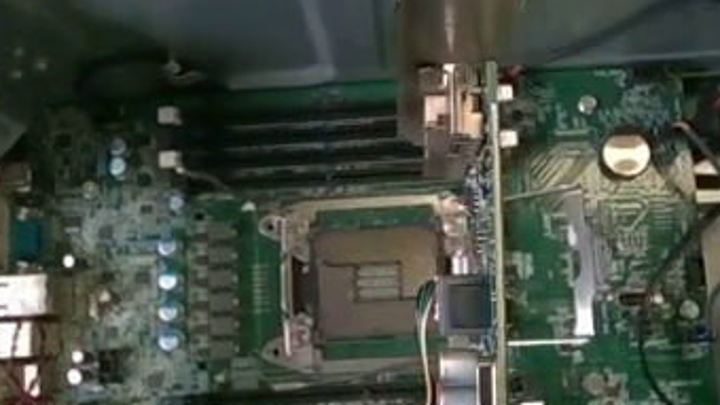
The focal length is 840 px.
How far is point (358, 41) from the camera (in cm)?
33.0
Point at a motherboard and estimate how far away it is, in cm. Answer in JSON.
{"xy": [246, 253], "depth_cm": 37.4}
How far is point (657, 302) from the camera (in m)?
0.35
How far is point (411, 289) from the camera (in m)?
0.37
